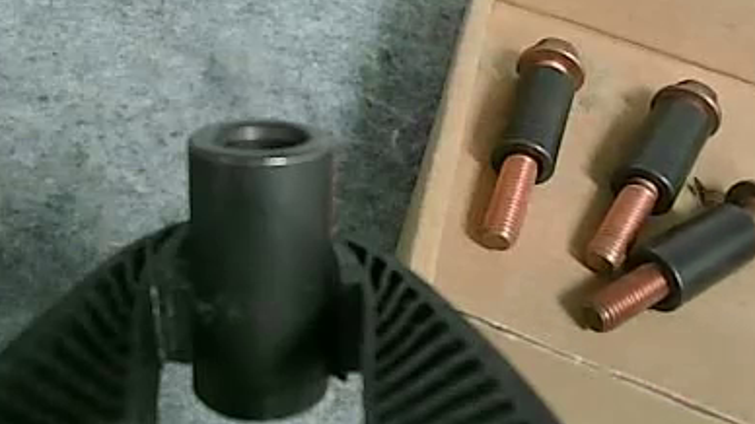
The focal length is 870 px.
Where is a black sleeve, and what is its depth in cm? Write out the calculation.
Position in the image: (261, 181)
Opposite edges: (258, 119), (258, 421)
Size in the image = 421 - 119 = 302 px
Real size: about 3.9 cm
Distance = focal length * real size / size in the image = 870 * 3.9 / 302 = 11.2 cm
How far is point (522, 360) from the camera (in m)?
0.18
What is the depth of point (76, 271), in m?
0.21
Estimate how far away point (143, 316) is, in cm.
10.5
